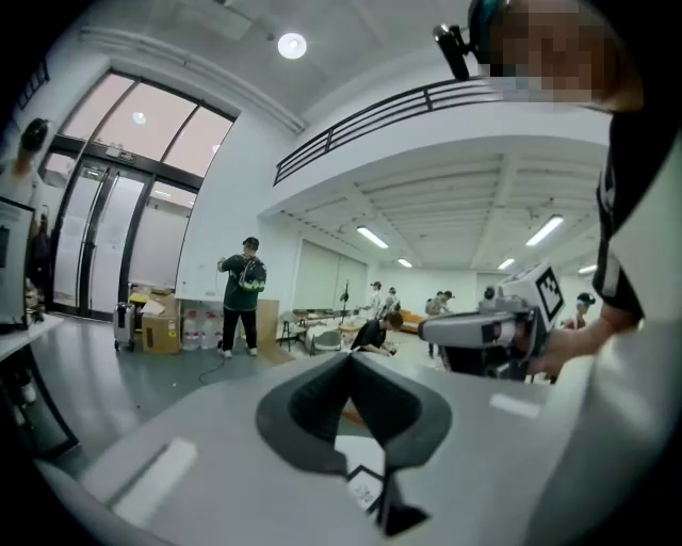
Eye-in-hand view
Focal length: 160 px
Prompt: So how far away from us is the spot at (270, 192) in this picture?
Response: 274.4 centimetres

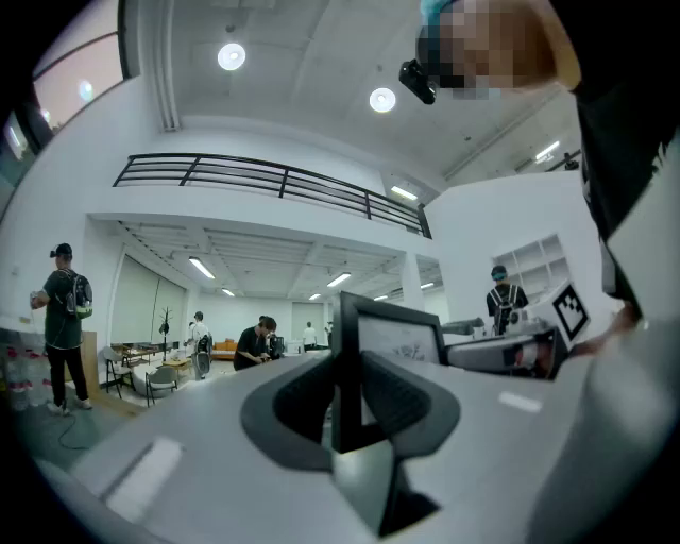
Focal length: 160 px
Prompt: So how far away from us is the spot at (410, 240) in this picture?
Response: 288.8 centimetres

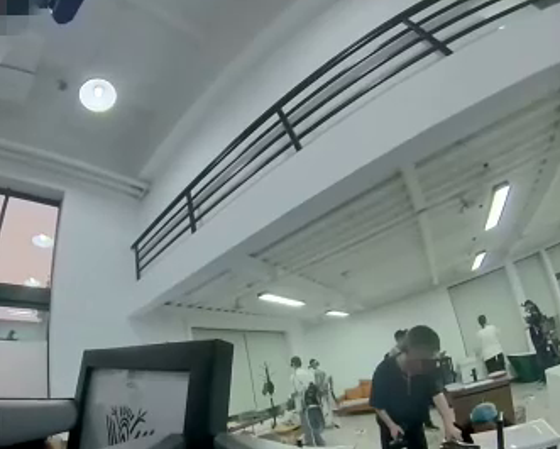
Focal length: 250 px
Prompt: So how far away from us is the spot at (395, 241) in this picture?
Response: 393.7 centimetres

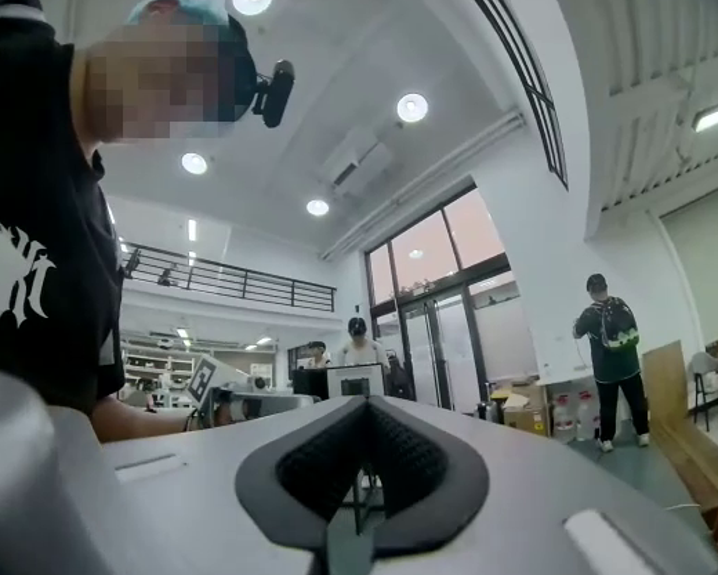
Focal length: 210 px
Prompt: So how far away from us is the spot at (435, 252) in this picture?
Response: 441.9 centimetres

